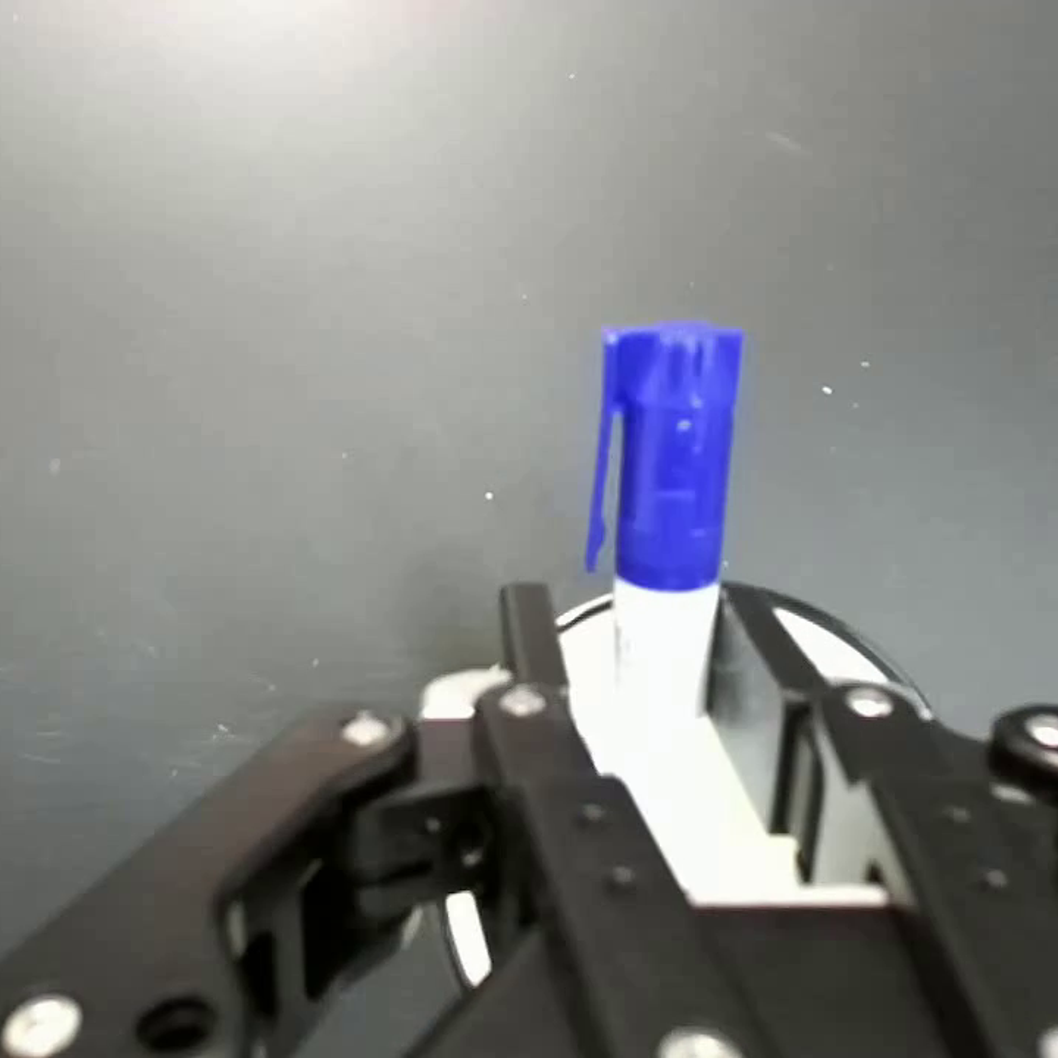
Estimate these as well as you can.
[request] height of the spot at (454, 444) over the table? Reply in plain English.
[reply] It's 0.0 cm up.
